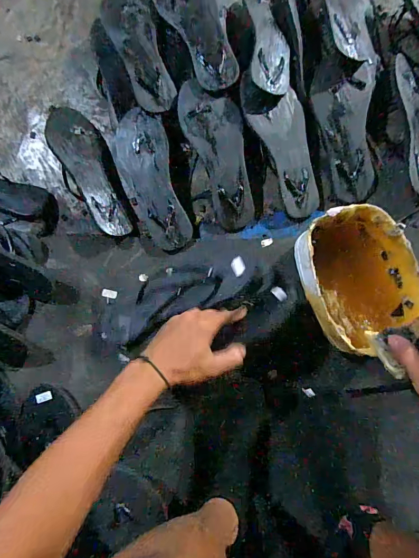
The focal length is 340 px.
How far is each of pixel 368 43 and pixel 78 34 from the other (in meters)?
0.51

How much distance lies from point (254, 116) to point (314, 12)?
18.8 centimetres

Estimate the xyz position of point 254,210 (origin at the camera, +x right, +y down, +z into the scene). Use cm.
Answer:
(7.4, -11.2, 55.0)

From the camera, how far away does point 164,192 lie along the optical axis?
0.55 meters

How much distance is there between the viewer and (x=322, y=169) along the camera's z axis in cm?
55.0

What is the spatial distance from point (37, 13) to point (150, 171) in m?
0.44

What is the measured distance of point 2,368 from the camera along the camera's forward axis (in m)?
0.49

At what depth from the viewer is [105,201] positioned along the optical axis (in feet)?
1.77

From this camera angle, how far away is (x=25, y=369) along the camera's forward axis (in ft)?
1.67

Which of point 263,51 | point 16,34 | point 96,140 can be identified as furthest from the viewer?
point 16,34

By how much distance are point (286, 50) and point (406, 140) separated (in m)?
0.23

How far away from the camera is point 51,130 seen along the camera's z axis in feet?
1.81

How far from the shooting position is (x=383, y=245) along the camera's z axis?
454 mm

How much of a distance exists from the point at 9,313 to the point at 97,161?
0.917 ft

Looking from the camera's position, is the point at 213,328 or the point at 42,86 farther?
the point at 42,86

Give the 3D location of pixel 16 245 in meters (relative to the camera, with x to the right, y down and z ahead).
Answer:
(-0.302, -0.052, 0.525)

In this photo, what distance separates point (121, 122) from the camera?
56.2cm

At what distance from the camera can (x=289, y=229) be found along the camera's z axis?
546 millimetres

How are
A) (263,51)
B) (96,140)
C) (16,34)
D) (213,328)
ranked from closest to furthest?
1. (213,328)
2. (263,51)
3. (96,140)
4. (16,34)

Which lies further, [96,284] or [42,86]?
[42,86]

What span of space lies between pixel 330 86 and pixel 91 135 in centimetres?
40.4

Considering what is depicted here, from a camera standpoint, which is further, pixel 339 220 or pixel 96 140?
pixel 96 140

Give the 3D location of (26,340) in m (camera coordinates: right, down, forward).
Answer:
(-0.280, 0.095, 0.514)
